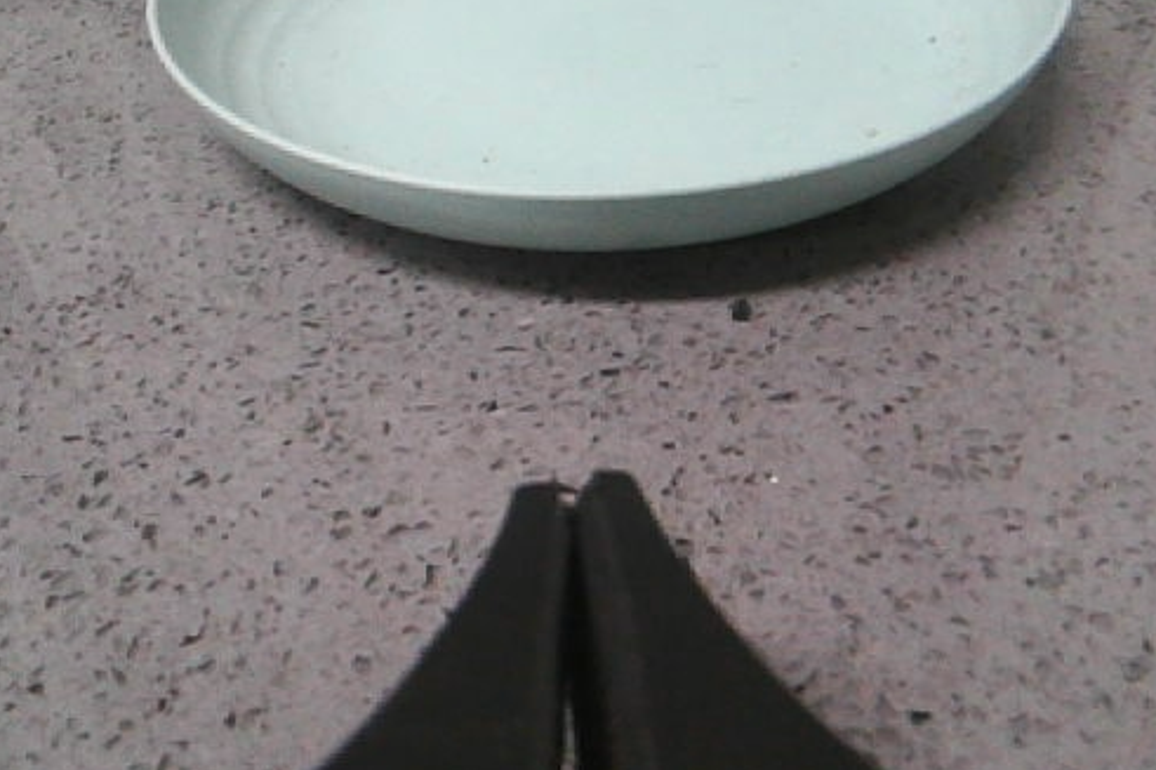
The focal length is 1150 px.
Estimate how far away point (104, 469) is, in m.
0.180
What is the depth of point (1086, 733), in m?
0.142
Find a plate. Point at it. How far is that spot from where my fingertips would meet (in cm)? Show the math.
Where the fingertips would meet: pixel (589, 563), depth ≈ 11.7 cm
Plate: pixel (610, 20), depth ≈ 28.7 cm
Forward = object depth - fingertip depth = 28.7 - 11.7 = 17.0 cm
Right of the fingertips ≈ 0.6 cm
Down from the fingertips ≈ -8.9 cm
Distance = √(forward² + right² + down²) = √(17.0² + 0.6² + (-8.9)²) = 19.2 cm
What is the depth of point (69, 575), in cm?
16.5
